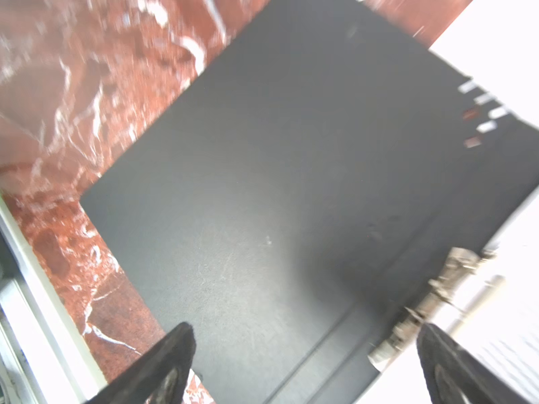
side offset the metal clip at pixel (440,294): right: 3.7 in
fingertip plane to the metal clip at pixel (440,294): 1.9 in
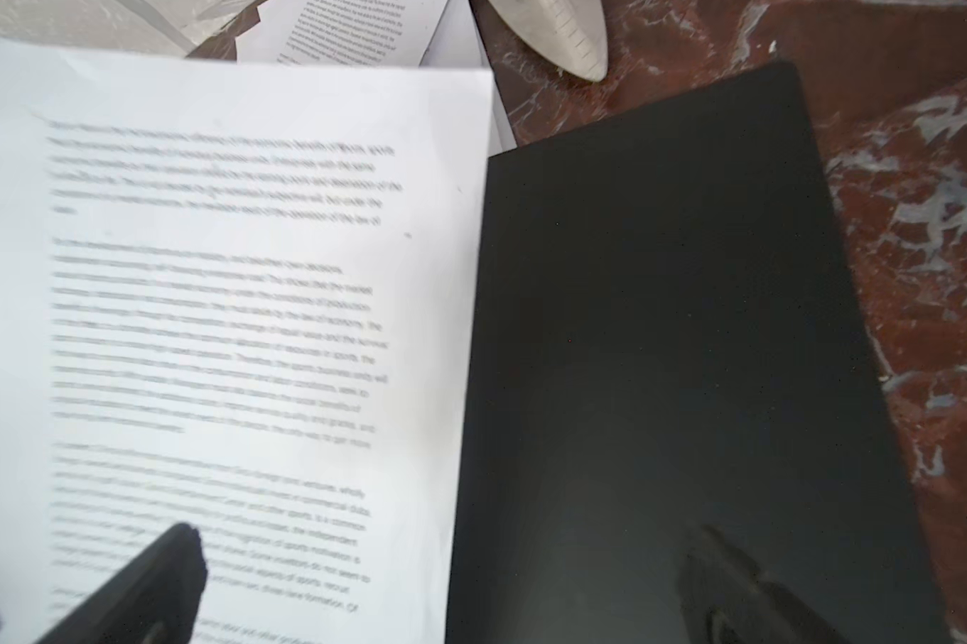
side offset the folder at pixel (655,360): right: 4.0 in
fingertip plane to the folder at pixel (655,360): 4.4 in
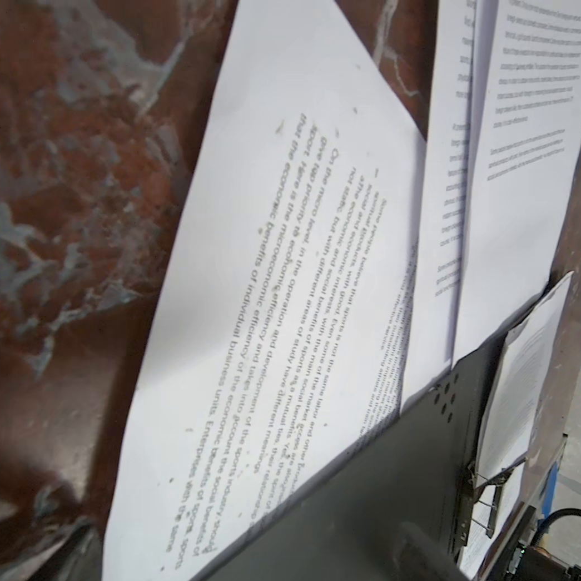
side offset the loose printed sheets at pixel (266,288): right: 0.3 in
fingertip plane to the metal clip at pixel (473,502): 6.2 in
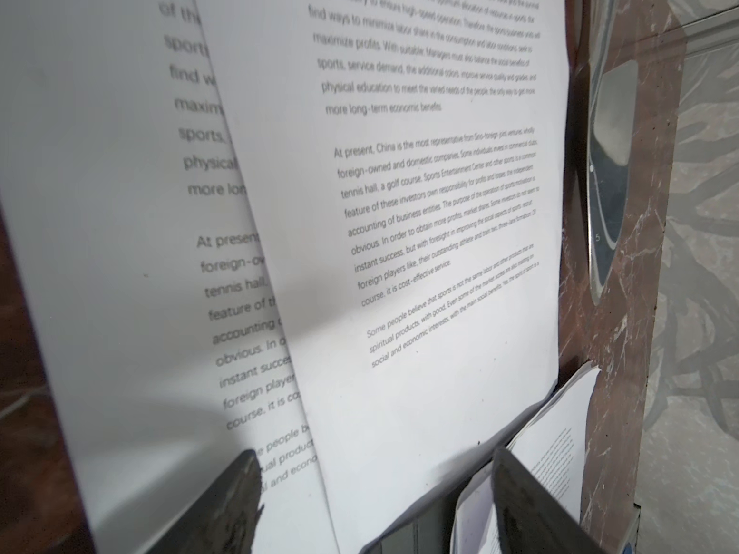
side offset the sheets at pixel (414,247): right: 0.7 in
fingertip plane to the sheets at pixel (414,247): 2.6 in
